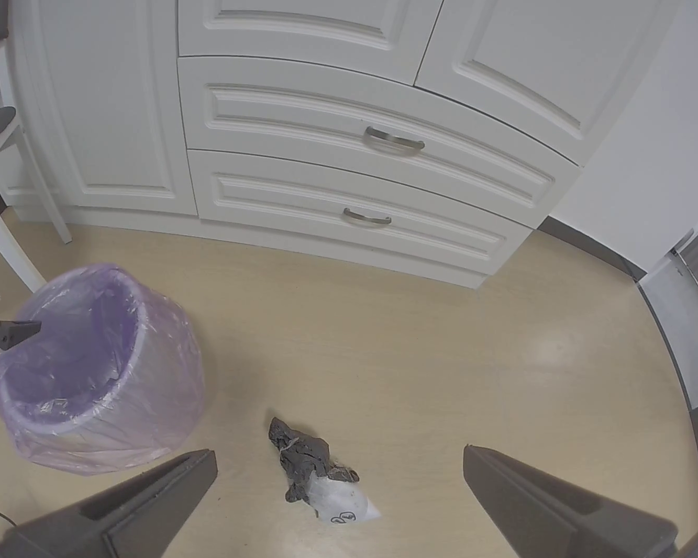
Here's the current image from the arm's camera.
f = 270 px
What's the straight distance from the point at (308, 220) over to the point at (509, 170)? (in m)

0.441 m

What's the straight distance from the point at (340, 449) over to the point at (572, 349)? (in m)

0.845 m

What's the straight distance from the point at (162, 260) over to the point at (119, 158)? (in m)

0.269 m

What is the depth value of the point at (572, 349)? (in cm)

75.4 cm

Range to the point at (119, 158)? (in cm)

47.5 cm

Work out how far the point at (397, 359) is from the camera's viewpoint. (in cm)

58.4 cm

